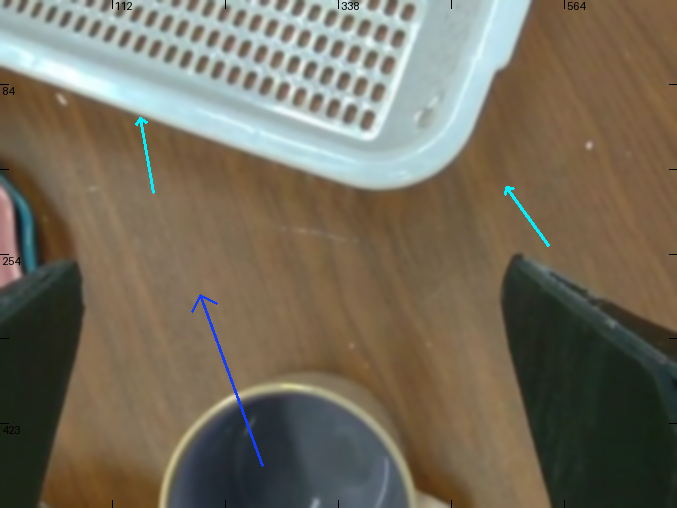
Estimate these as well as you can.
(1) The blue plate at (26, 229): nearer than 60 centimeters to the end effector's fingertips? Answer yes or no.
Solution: yes
